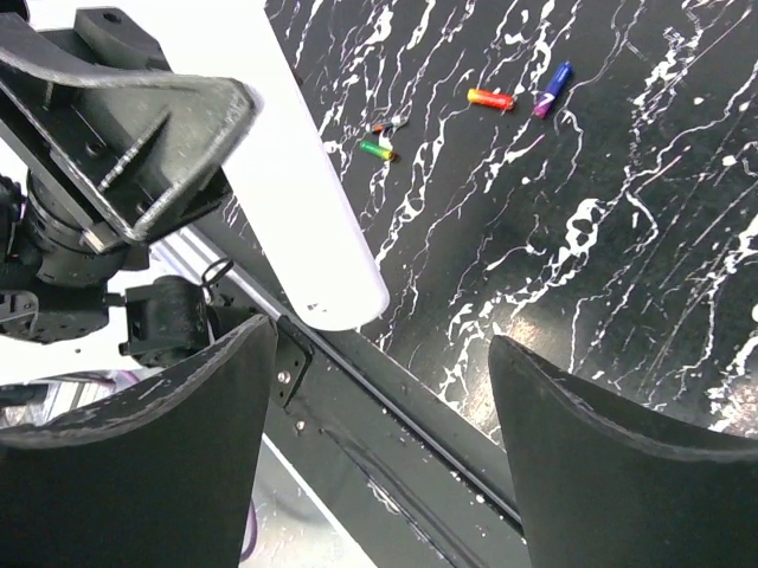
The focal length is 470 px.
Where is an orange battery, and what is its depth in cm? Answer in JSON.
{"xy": [480, 97], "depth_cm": 40.7}
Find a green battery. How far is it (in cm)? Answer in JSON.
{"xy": [383, 153], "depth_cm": 46.7}
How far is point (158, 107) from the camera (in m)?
0.169
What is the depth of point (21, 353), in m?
0.387
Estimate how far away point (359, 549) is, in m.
0.430
